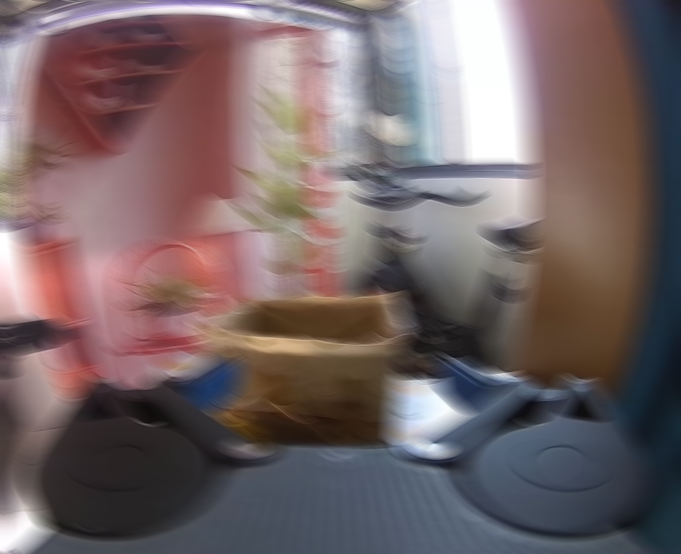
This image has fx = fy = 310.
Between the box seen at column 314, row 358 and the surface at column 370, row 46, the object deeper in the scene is the surface at column 370, row 46.
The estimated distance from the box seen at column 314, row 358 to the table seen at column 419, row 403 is 30.6 cm.
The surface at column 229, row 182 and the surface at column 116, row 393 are 106.1 cm apart.
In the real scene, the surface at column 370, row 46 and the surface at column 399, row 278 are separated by 154.3 cm, point to point.
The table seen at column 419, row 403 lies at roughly 58.3 cm from the camera.
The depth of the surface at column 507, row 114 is 113.2 cm.
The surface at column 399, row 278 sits 135.9 cm from the camera.
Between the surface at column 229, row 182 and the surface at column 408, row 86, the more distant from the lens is the surface at column 408, row 86.
